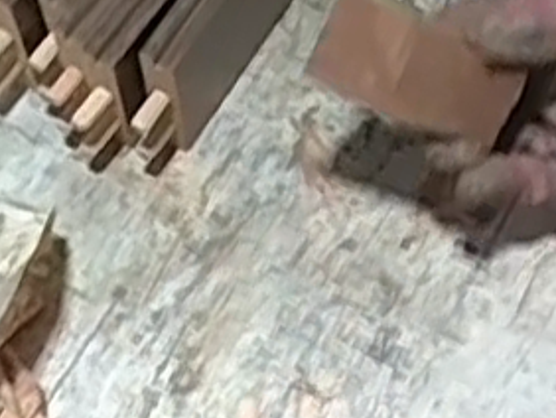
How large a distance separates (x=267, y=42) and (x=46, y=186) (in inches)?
4.60

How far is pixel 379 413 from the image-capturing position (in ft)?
1.531

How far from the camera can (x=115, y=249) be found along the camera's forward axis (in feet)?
1.638

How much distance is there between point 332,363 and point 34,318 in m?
0.116

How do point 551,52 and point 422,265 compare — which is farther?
point 422,265

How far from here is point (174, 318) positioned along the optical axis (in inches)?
19.14

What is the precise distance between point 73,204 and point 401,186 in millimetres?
134

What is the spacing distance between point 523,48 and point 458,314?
11.9 cm

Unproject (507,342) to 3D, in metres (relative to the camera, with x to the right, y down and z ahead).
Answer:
(0.087, 0.050, 0.479)

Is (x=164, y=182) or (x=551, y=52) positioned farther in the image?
(x=164, y=182)

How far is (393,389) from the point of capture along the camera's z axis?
0.471 metres

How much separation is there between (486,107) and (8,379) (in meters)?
0.199

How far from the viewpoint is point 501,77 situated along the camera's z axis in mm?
426

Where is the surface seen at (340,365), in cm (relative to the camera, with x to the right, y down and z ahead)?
(2.4, 5.9, 47.7)

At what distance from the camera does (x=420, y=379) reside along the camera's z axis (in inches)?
18.58

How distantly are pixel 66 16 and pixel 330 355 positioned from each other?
0.543 feet

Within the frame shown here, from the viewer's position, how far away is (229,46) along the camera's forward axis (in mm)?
508

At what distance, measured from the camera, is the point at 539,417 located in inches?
18.30

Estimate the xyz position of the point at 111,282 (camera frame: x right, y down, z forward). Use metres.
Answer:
(-0.066, 0.029, 0.494)

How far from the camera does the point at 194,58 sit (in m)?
0.478
